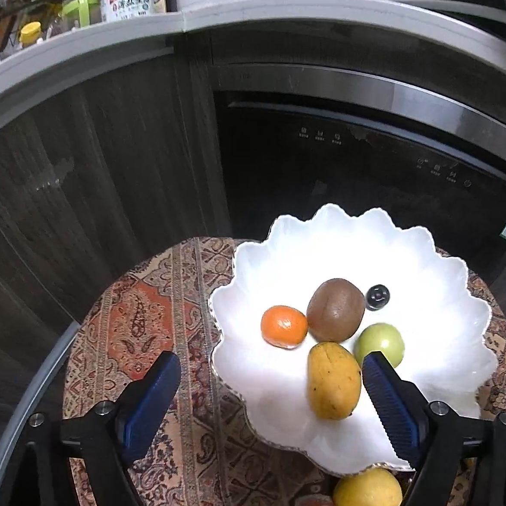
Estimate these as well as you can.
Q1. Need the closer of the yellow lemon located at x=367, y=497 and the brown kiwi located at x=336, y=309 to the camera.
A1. The closer one is the yellow lemon.

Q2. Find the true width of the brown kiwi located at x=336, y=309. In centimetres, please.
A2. Close to 5.5 centimetres.

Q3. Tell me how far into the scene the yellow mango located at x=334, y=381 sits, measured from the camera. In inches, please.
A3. The camera is 8.3 inches from the yellow mango located at x=334, y=381.

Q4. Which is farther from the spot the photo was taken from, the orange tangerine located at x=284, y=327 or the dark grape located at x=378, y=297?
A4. The dark grape is further.

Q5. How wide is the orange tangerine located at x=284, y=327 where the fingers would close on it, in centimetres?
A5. Looks like 4.4 centimetres.

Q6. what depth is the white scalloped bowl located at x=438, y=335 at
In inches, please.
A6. Approximately 10.0 inches.

